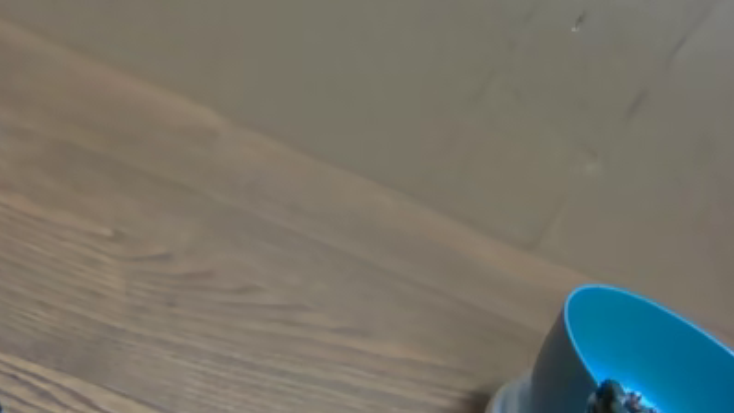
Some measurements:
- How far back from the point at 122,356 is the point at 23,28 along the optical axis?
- About 0.255 metres.
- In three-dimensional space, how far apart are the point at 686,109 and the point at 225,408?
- About 0.546 metres.
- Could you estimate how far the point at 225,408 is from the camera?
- About 0.303 metres.
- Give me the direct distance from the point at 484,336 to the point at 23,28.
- About 0.512 metres.
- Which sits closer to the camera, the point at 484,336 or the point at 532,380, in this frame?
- The point at 532,380.
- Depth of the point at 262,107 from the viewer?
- About 0.607 metres.
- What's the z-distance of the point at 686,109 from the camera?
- About 0.630 metres.
